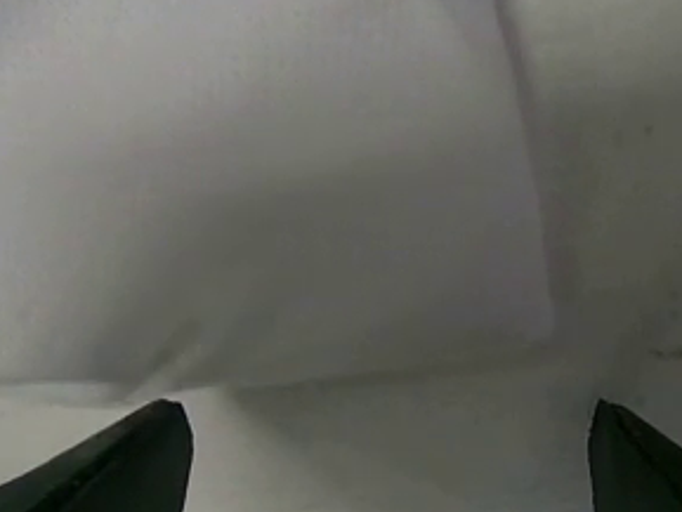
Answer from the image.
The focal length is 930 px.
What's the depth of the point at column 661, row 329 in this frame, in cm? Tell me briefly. The depth of the point at column 661, row 329 is 13.5 cm.
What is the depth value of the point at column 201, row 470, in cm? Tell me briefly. Looking through the camera, the point at column 201, row 470 is about 17.6 cm away.
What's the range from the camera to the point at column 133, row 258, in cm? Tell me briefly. The depth of the point at column 133, row 258 is 15.1 cm.
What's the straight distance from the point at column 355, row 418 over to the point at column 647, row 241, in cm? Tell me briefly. Straight-line distance, the point at column 355, row 418 to the point at column 647, row 241: 6.0 cm.
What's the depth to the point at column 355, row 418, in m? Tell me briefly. The point at column 355, row 418 has a depth from the camera of 0.160 m.
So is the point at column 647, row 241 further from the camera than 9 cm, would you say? Yes
